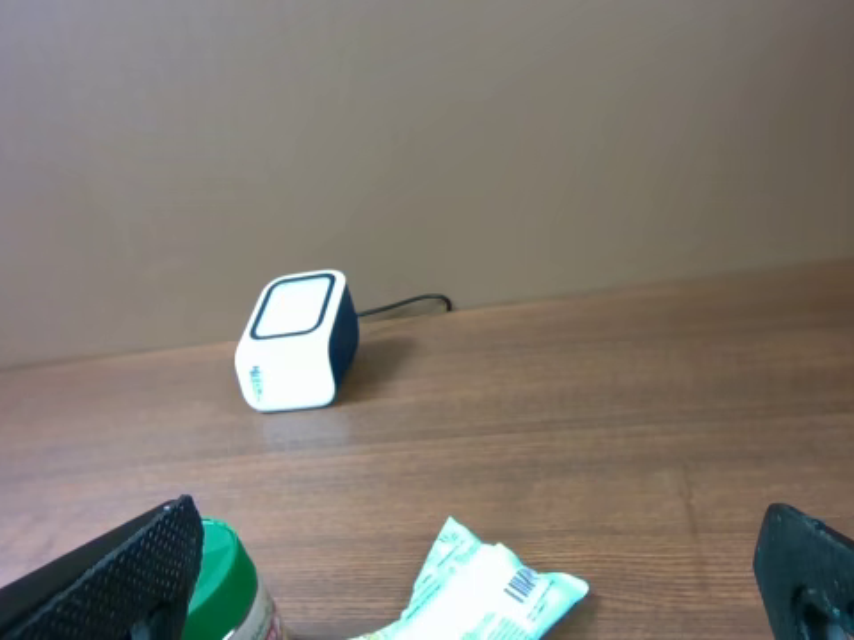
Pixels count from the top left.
Input: The white crinkled packet near (486,598) stays put; if you carried the jar near (232,614) there, would you move it right or left across the image?
Output: right
Input: As seen in this image, should the gripper go down or up to get clear of the white crinkled packet near (486,598)?
Output: up
